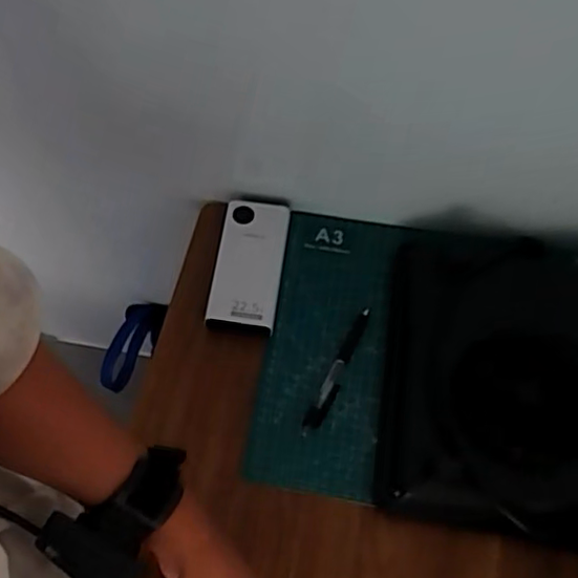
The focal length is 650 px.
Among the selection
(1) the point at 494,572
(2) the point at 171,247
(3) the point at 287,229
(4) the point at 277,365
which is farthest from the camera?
(2) the point at 171,247

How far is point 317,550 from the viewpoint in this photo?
56.4 cm

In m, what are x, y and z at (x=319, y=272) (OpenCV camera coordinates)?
(0.030, -0.017, 0.685)

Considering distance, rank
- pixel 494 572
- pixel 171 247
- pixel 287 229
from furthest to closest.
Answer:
pixel 171 247
pixel 287 229
pixel 494 572

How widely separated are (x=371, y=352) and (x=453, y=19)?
33.0cm

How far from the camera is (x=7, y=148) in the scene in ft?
2.759

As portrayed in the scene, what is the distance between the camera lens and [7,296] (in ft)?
1.119

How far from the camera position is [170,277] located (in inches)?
41.40

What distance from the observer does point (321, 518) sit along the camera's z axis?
0.576 m

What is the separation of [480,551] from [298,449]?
177 millimetres

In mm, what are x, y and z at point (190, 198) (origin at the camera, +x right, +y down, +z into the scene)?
(-112, -101, 731)

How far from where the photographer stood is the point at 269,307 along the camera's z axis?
25.43 inches

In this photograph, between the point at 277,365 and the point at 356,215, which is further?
the point at 356,215

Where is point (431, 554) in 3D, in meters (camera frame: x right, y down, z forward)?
(0.122, 0.229, 0.557)

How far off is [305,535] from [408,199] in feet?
1.115

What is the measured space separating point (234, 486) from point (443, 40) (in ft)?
1.322

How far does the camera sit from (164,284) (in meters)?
1.070

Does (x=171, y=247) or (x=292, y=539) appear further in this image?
(x=171, y=247)

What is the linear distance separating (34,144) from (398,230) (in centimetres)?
46.8

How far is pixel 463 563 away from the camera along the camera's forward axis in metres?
0.554

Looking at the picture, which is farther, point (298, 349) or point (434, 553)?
point (298, 349)

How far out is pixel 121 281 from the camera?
1070 millimetres

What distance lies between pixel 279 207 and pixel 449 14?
1.136ft
